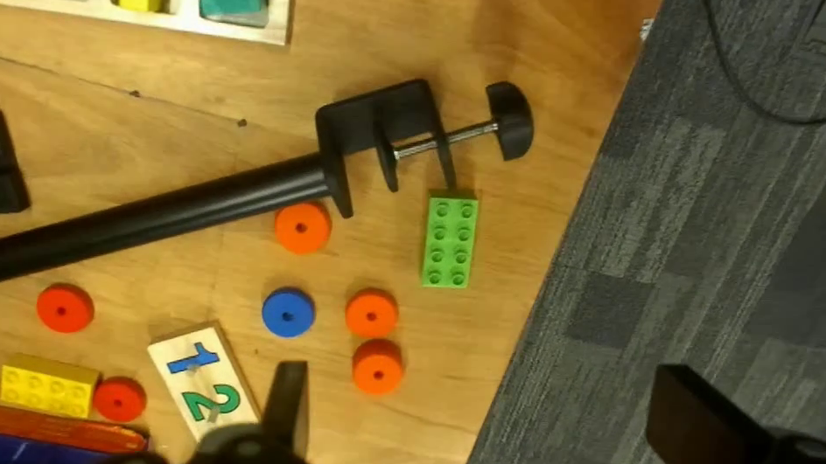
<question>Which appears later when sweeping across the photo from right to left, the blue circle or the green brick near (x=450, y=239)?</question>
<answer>the blue circle</answer>
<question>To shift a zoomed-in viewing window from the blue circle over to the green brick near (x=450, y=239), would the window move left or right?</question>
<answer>right</answer>
